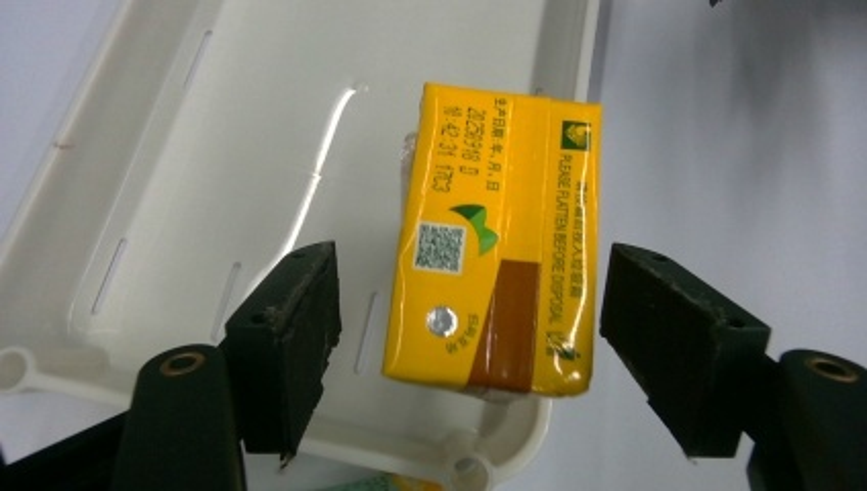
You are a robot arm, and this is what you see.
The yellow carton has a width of 1.6 inches.
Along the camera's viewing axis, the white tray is 8.3 inches out.
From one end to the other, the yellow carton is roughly 2.5 inches.
